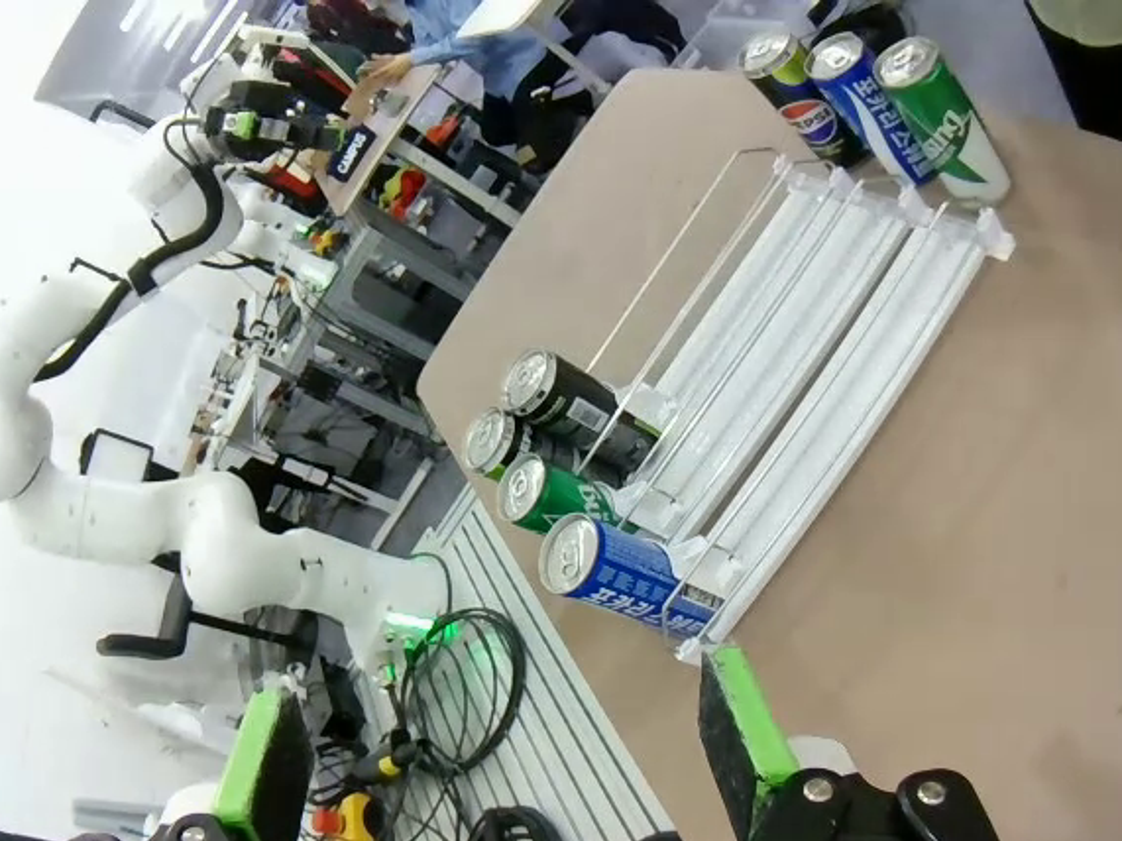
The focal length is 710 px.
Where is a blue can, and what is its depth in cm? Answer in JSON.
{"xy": [598, 564], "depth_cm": 41.9}
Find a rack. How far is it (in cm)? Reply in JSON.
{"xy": [773, 378], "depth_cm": 53.6}
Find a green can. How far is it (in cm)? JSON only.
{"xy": [912, 73], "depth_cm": 36.2}
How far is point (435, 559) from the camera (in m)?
1.105
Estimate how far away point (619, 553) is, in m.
0.430
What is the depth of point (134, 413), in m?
2.423
